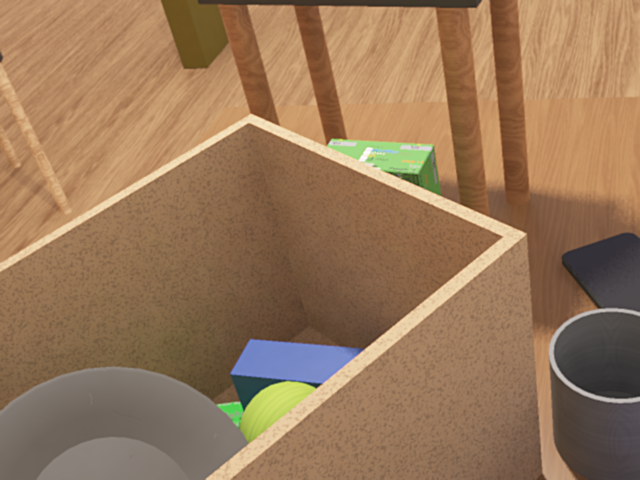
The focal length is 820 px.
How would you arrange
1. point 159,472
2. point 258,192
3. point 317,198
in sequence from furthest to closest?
point 258,192, point 317,198, point 159,472

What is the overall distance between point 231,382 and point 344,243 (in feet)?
0.61

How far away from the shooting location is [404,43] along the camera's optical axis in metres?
2.54

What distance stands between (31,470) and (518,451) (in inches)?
12.25

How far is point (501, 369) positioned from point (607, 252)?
29.6 cm

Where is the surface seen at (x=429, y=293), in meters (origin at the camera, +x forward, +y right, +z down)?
(0.553, 0.074, 0.036)

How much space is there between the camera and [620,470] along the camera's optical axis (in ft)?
1.82

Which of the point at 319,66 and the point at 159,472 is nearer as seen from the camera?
the point at 159,472

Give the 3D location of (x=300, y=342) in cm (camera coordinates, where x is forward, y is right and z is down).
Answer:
(73.6, -1.8, 9.2)

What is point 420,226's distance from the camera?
0.52m

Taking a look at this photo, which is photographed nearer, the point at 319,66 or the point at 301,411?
the point at 301,411

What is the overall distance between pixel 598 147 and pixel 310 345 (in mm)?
439

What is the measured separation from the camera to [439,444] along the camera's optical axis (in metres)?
0.48

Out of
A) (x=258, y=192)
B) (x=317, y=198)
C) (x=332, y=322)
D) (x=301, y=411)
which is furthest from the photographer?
(x=332, y=322)

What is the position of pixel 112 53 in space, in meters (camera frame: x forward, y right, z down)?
(2.966, -0.750, -0.674)

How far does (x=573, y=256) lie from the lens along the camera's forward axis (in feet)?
2.44

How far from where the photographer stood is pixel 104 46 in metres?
3.04

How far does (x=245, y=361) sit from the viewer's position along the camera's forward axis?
2.030ft

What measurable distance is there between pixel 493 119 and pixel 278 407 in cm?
54.7

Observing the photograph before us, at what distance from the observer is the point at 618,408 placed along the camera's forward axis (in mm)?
516

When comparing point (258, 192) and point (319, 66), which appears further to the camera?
point (319, 66)

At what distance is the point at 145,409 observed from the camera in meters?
0.54

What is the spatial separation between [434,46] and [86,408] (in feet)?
7.01
